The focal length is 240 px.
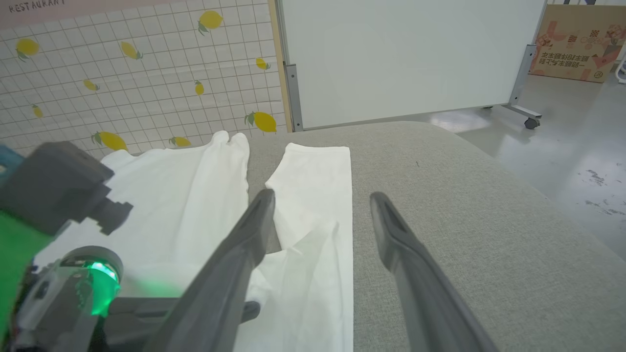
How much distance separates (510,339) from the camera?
0.553ft

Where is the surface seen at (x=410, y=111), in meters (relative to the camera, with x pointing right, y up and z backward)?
(0.484, 0.324, -1.191)

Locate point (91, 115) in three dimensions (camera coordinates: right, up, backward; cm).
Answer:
(-81.0, 22.4, -85.0)

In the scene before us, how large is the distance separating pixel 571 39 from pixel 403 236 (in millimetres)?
2717

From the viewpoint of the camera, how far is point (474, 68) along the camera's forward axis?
1113 millimetres

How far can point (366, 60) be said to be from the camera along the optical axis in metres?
1.025

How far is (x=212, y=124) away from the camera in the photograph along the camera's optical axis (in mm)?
931

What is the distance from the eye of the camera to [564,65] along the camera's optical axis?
1.776 m

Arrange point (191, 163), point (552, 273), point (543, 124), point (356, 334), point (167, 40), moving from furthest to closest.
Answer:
point (543, 124) → point (167, 40) → point (191, 163) → point (552, 273) → point (356, 334)

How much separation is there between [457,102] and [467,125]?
150 millimetres

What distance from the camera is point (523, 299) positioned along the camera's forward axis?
189mm

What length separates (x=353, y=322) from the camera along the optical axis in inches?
7.22

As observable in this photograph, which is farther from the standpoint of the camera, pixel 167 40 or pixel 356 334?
pixel 167 40

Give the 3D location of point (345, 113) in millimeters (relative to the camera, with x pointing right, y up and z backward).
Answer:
(155, 298, -1145)

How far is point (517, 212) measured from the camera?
266mm

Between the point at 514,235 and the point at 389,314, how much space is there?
162mm

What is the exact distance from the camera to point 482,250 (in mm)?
229

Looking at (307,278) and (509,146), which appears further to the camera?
(509,146)

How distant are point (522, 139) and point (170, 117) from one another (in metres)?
1.536

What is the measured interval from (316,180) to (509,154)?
1.095 metres

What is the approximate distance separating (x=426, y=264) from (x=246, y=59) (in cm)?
90.4

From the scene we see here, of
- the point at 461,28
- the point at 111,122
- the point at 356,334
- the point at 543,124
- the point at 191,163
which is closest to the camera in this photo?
the point at 356,334

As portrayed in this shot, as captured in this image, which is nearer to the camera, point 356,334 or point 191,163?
point 356,334
